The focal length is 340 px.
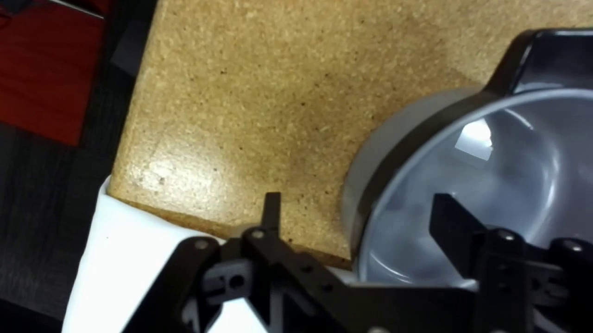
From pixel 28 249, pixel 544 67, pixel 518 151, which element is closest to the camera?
pixel 544 67

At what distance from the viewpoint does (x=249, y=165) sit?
0.577ft

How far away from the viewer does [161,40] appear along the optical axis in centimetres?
15.5

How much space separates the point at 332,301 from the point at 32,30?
3.437 feet

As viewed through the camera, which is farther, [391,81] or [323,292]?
[391,81]

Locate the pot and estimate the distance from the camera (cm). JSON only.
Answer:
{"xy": [509, 185], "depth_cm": 18.3}

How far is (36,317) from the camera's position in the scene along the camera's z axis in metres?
1.031

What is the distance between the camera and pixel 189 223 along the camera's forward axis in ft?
0.604

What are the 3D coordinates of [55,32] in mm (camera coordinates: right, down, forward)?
(-585, -331, 824)

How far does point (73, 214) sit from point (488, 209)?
1.086 m

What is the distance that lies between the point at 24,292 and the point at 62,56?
0.732 metres

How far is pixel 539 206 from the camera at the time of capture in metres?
0.186

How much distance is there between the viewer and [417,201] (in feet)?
0.611

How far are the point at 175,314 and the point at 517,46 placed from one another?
13.2cm

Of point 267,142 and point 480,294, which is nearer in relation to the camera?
point 480,294

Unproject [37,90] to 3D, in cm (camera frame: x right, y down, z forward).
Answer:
(-65.8, -19.8, 86.3)

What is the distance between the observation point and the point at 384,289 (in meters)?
0.095

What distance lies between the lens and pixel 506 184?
7.22 inches
